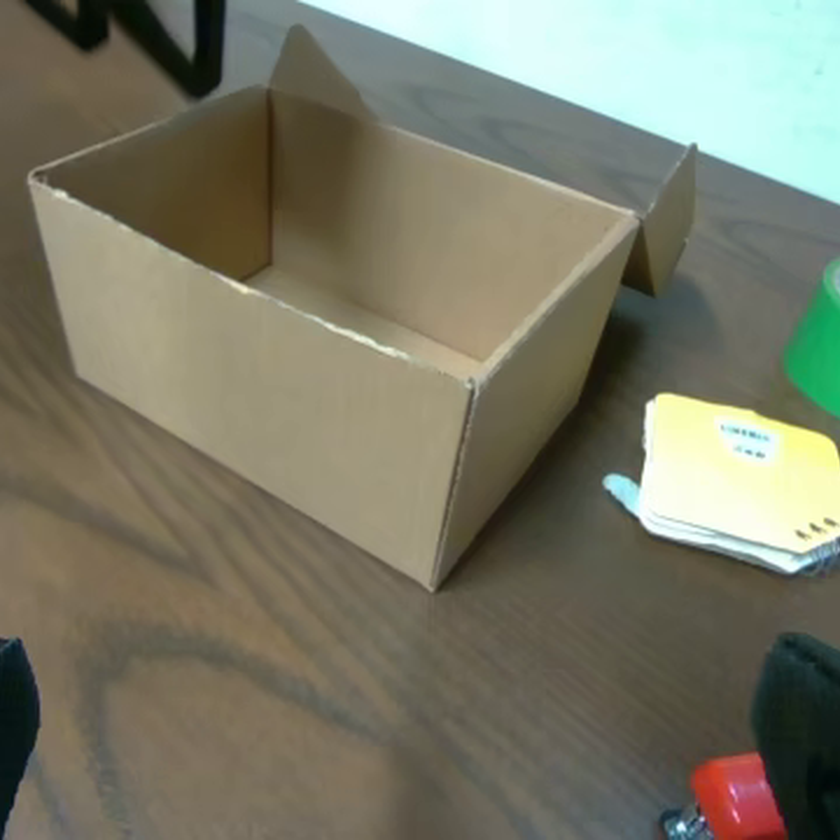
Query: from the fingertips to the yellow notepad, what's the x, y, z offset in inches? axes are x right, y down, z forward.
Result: (5.5, -0.2, 8.1)
